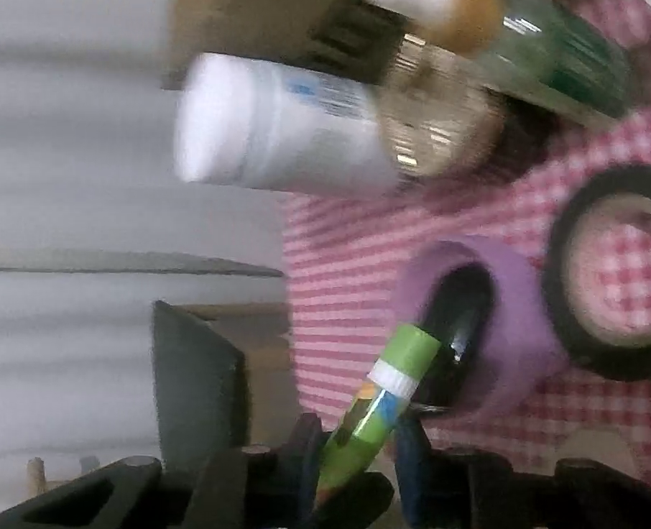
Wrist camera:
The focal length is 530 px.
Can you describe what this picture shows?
A dark gripper is at a green tube with a white band near a purple cup holding a black object, with a black ring-shaped roll, a white bottle and other containers on a checkered cloth.
Report the depth value at the spot at pixel x=143, y=379. In cm, please. Digits only.
104.8
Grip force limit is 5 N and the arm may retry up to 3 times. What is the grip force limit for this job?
The grip force limit is 5 N.
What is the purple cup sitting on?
The purple cup is on a red and white checkered cloth.
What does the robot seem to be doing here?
Moving a green tube-shaped item at the cup
